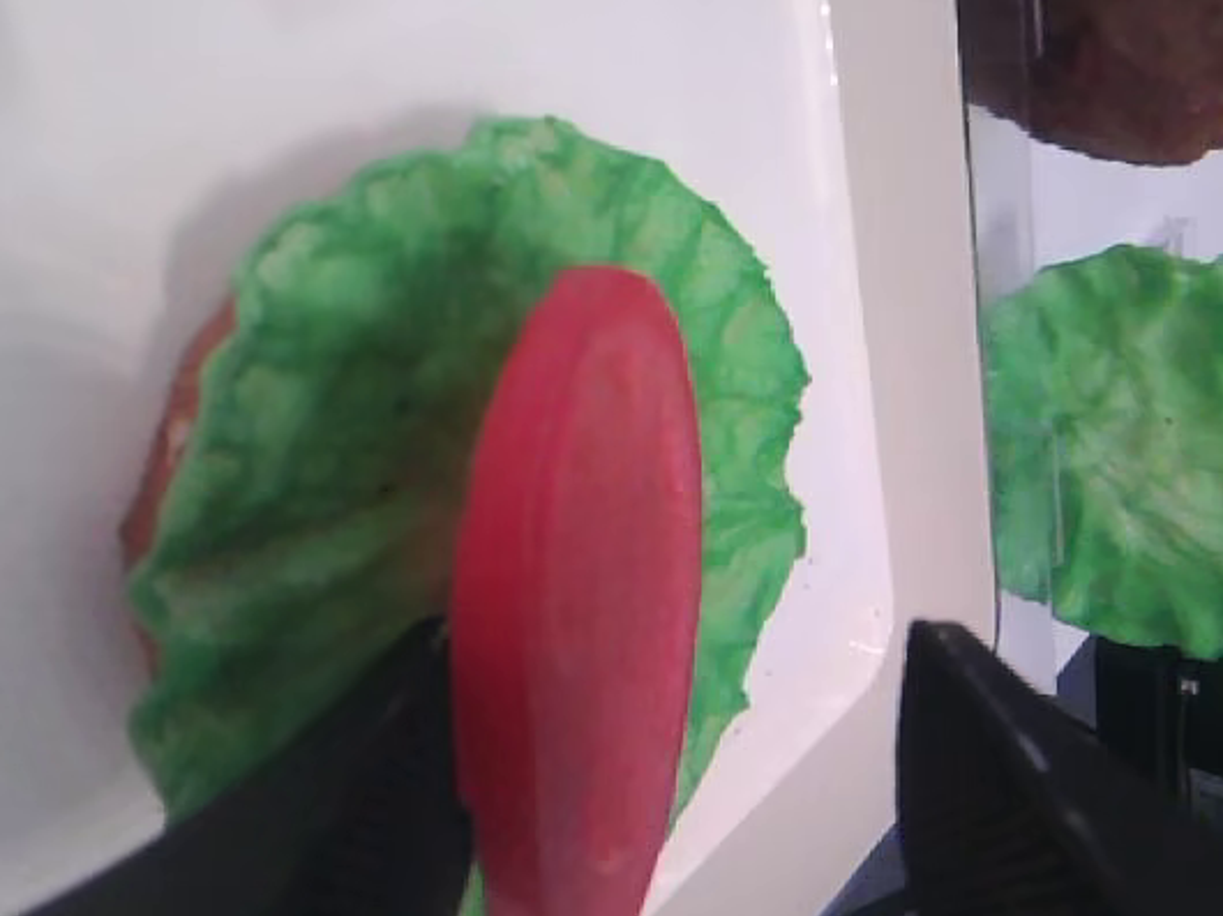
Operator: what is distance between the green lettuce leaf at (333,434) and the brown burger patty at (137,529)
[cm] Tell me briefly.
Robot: Roughly 2.4 cm.
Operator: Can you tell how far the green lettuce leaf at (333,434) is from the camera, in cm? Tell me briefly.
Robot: Roughly 13.4 cm.
